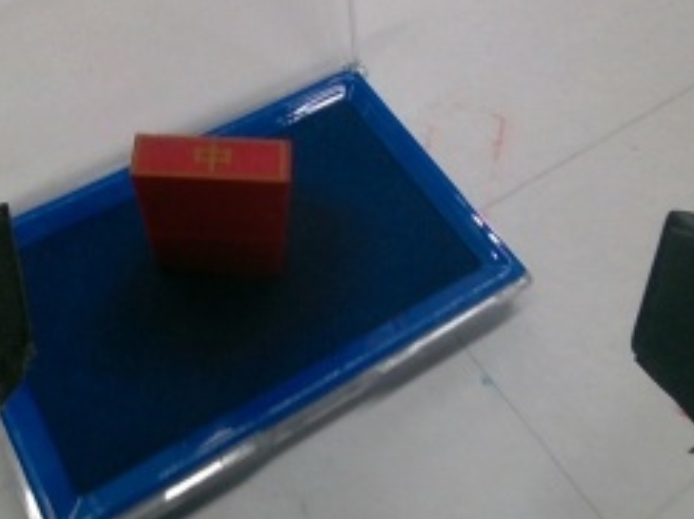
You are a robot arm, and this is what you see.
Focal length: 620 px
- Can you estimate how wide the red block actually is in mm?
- 33 millimeters, roughly.
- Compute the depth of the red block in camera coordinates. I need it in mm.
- The camera is 134 millimeters from the red block.
